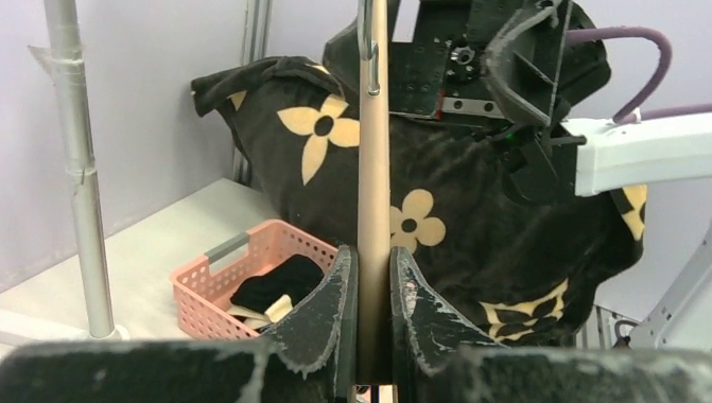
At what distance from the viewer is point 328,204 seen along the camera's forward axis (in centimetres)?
71.1

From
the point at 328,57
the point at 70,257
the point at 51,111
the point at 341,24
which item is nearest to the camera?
the point at 328,57

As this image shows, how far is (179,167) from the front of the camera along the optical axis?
2.801 feet

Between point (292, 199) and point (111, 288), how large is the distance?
0.28 metres

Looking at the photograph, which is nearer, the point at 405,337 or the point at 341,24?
the point at 405,337

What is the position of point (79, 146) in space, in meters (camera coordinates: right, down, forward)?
(-0.240, -0.047, 0.410)

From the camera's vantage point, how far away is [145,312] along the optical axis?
63.0cm

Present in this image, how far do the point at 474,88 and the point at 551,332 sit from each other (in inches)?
19.54

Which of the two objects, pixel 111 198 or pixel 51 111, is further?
pixel 111 198

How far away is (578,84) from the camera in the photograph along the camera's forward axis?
351 millimetres

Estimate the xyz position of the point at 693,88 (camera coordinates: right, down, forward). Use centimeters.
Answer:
(49.9, -16.7, 64.3)

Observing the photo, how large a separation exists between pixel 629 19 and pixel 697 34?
93mm

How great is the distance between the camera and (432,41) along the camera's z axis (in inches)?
11.85

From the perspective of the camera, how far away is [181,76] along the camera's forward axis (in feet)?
2.56

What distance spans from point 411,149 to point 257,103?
0.28 meters

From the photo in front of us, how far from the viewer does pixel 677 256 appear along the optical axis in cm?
75.0

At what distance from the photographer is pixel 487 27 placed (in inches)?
11.18
